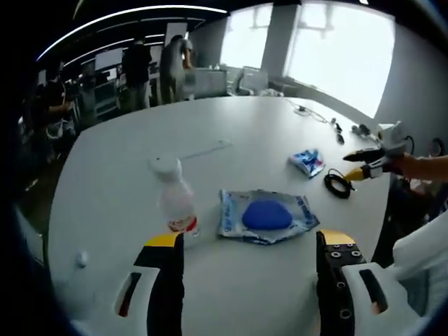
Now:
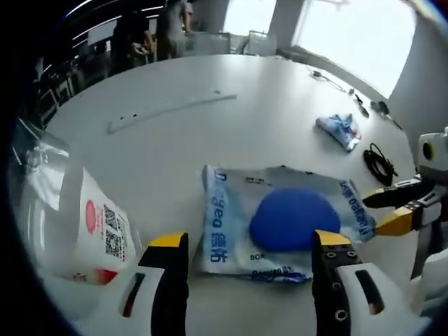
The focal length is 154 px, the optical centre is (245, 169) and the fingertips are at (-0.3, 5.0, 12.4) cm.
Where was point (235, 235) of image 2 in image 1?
[235, 220]
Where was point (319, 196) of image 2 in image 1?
[280, 205]
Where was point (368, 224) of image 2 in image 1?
[312, 218]
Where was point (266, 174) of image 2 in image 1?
[251, 194]
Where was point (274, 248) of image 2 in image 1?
[253, 227]
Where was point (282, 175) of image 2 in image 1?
[259, 194]
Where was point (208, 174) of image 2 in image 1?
[222, 193]
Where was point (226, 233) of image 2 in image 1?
[231, 219]
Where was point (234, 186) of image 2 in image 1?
[234, 199]
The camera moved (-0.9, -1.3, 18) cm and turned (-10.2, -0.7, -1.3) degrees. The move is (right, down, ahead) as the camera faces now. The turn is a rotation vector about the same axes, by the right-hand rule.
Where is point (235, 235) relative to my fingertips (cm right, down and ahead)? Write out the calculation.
Match in image 1: (235, 220)
Lens distortion: small
With the camera's turn undone = (235, 220) rotated by (10.2, 0.7, 1.3) degrees = (236, 191)
Shift in y = 191 - 235 = -44 px
Pixels from centre = 191 - 169 = 22 px
Depth = (focal length * move down - pixels from centre * move ahead) / shift = (154 * (-1.3) - 22 * 18) / (-44) = (-200.2 - 396) / (-44) = -596.2 / (-44) = 13.6 cm
Right of the camera ≈ -1.0 cm
Down from the camera ≈ 6.2 cm
From the fingertips = (right, down, depth) - fingertips = (-1.0, 6.2, 13.6) - (-0.3, 5.0, 12.4) = (-0.7, 1.2, 1.2) cm
Between the fingers? maybe
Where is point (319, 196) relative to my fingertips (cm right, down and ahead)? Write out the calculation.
Match in image 1: (280, 205)
Lens distortion: too large to triangulate
Depth by eye ≈ 17.5 cm
Right of the camera ≈ 9.2 cm
Down from the camera ≈ 3.4 cm
From the fingertips = (right, down, depth) - fingertips = (9.2, 3.4, 17.5) - (-0.3, 5.0, 12.4) = (9.5, -1.6, 5.1) cm
Between the fingers? no
